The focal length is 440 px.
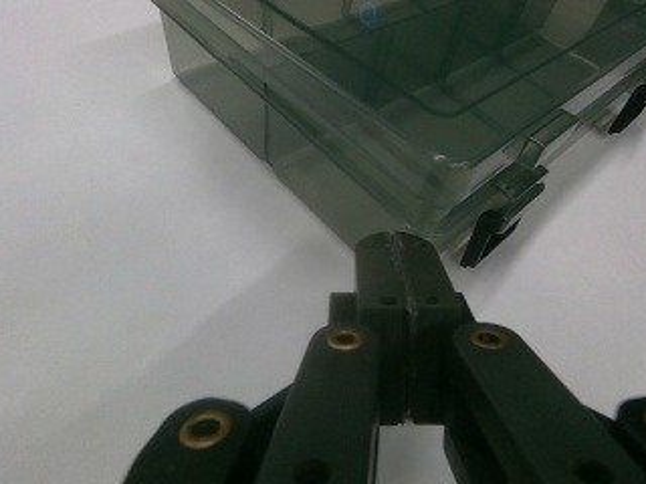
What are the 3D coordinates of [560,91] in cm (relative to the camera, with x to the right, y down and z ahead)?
(11.8, -7.5, 21.0)

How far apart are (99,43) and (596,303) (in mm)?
214

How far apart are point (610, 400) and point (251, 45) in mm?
143

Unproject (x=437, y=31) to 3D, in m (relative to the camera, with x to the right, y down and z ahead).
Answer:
(0.048, -0.088, 0.180)

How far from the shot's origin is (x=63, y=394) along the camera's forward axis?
10.5 cm

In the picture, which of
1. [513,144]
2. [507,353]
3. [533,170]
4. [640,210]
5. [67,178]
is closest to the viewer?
[507,353]

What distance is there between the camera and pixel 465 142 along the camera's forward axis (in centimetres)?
17.8

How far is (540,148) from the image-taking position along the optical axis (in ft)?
0.330

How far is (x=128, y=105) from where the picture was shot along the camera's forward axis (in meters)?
0.165

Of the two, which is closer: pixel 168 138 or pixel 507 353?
pixel 507 353

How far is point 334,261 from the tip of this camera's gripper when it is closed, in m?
0.028

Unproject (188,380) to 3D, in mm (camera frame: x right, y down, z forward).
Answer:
(-33, 35, 111)

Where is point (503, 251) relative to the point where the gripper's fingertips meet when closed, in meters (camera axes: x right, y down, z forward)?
(0.046, -0.003, 0.036)

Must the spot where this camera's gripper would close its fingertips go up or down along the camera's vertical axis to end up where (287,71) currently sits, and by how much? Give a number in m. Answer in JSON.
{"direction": "up", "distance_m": 0.050}

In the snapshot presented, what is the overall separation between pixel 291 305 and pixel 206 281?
25mm

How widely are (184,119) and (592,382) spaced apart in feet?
0.530

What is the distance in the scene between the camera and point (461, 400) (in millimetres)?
65

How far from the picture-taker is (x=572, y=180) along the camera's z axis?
175 mm

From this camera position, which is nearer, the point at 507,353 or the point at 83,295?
the point at 507,353

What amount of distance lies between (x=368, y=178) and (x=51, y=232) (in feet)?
0.308

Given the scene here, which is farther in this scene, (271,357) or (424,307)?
(271,357)

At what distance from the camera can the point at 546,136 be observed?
0.329 feet

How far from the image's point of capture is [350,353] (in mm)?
65

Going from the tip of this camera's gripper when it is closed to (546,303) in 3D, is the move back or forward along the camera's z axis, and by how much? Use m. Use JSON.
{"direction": "forward", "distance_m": 0.026}

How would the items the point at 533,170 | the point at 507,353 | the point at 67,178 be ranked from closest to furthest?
the point at 507,353
the point at 533,170
the point at 67,178

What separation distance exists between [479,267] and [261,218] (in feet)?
0.241

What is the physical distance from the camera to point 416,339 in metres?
0.072
